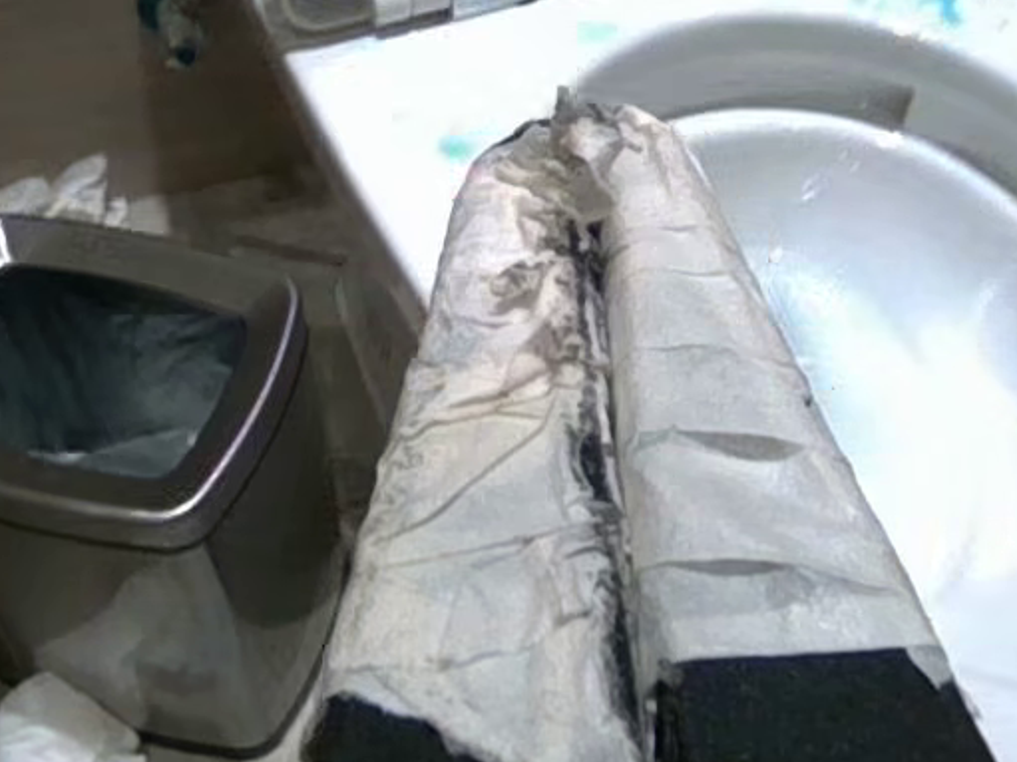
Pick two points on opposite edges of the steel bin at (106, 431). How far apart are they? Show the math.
Physical size ≈ 27.3 cm
Endpoints: (44, 671), (157, 238)
Size in pixels = √((157 - 44)² + (671 - 238)²) = 448 px
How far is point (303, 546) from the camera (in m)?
0.784
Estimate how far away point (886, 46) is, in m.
0.676
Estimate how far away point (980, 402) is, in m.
0.666
